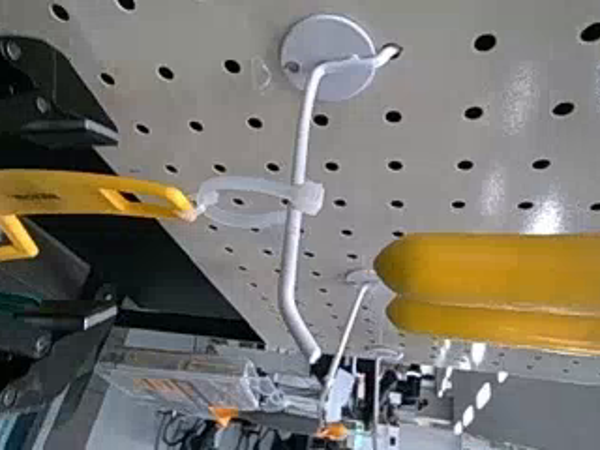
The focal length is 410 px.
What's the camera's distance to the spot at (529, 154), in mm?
~164 millimetres
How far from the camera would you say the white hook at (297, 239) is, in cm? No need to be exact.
~11 centimetres
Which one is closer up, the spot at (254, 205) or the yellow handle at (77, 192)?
the yellow handle at (77, 192)
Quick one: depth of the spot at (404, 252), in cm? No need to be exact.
~7 centimetres
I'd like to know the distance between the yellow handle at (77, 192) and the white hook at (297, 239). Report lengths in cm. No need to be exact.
~8 centimetres
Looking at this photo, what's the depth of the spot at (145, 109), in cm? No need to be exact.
~18 centimetres
